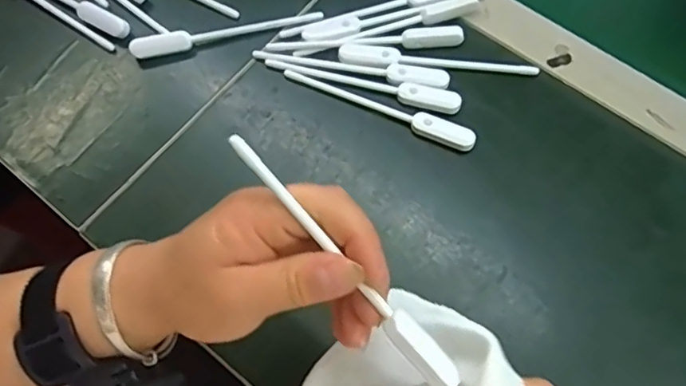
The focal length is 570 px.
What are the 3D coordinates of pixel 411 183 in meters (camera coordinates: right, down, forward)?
(0.046, -0.006, 0.386)

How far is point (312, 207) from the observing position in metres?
0.23

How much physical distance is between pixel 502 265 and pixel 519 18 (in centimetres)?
19.3

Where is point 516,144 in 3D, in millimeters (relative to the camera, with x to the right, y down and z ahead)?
(120, -33, 396)

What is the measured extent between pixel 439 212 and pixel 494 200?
0.125 ft

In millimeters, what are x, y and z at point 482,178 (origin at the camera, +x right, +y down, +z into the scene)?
(94, -10, 385)

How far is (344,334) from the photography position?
258 millimetres

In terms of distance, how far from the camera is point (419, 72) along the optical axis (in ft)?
1.34

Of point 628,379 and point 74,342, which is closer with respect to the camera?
point 74,342

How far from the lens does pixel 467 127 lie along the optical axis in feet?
1.29

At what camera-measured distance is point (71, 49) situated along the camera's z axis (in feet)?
1.72

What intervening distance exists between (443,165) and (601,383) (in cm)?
16.3

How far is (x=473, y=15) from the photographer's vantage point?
431 millimetres

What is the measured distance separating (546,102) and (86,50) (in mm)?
406

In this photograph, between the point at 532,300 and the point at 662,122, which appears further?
the point at 662,122

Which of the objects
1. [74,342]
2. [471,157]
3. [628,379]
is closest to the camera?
[74,342]

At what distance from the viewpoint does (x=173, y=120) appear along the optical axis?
57.2 centimetres

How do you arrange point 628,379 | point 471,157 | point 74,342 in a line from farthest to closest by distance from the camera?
point 471,157, point 628,379, point 74,342

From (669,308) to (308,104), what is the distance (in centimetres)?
26.5

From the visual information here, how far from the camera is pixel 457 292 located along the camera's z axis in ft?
1.17

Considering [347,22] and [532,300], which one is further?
[347,22]

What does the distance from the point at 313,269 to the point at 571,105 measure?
0.870ft

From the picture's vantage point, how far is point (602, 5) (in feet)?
1.65
